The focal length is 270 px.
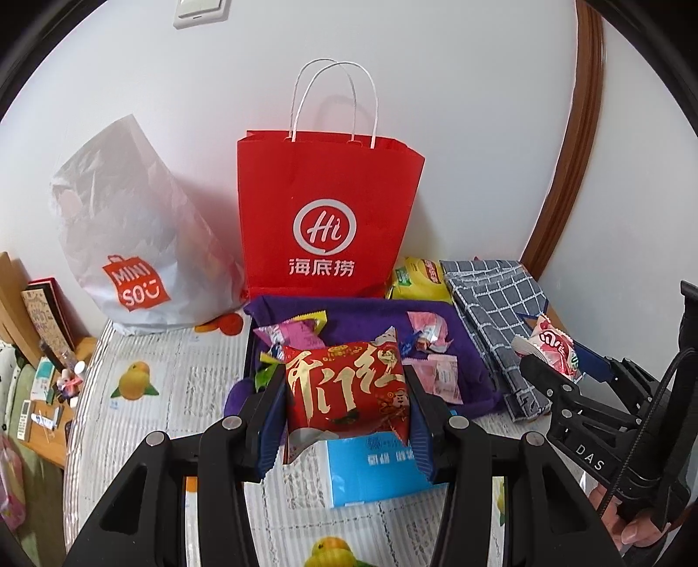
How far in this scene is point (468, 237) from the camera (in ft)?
1.814

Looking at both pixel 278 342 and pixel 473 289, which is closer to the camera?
pixel 278 342

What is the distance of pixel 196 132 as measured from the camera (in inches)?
12.15

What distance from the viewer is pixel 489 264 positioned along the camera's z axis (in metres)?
0.520

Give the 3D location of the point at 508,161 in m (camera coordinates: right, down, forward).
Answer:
(0.351, -0.304, 0.434)

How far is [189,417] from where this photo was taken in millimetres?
274

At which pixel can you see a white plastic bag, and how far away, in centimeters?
(131,244), 23.6 centimeters

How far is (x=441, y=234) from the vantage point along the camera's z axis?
53.5 cm

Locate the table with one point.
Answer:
[122, 429]

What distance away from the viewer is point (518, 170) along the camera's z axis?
45.1cm

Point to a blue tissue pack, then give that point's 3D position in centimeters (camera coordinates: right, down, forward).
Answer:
(375, 469), at (3.0, 15.7, 21.7)

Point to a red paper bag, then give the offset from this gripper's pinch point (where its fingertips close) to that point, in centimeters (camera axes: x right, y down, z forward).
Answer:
(327, 218), offset (-2.1, -14.5, 20.6)

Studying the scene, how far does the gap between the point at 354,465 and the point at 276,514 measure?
4.28 inches

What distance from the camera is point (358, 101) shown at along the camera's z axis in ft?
1.092

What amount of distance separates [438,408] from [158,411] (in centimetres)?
34.6

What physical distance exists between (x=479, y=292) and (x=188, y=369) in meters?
0.526

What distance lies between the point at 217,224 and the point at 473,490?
0.490m

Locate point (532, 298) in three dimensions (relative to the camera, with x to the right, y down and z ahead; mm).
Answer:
(406, -10, 478)

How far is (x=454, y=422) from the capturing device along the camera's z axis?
72 mm

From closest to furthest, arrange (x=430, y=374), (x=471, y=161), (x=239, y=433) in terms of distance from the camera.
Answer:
(x=239, y=433), (x=430, y=374), (x=471, y=161)

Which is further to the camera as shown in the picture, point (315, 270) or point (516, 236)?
point (516, 236)
